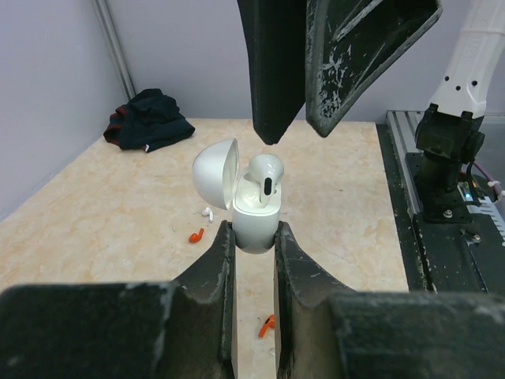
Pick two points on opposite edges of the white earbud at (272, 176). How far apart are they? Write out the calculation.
True size ≈ 1.3 cm
Edge pixels: (257, 182), (283, 172)
Size in pixels = √((283 - 257)² + (182 - 172)²) = 28 px
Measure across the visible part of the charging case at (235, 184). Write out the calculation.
True size ≈ 4.6 cm
Edge pixels: (208, 147), (274, 236)
Size in pixels = √((274 - 208)² + (236 - 147)²) = 111 px
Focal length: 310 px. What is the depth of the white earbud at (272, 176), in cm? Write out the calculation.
Distance = focal length · true size / size in pixels = 310 · 1.3 / 28 = 14.4 cm
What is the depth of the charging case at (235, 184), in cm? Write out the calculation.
Distance = focal length · true size / size in pixels = 310 · 4.6 / 111 = 12.8 cm
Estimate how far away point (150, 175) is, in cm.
65.4
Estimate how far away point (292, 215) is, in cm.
52.7
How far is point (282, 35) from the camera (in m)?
0.141
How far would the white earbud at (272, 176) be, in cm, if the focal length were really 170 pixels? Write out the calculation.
Distance = focal length · true size / size in pixels = 170 · 1.3 / 28 = 7.9 cm
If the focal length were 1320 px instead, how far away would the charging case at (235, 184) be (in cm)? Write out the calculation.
Distance = focal length · true size / size in pixels = 1320 · 4.6 / 111 = 54.7 cm
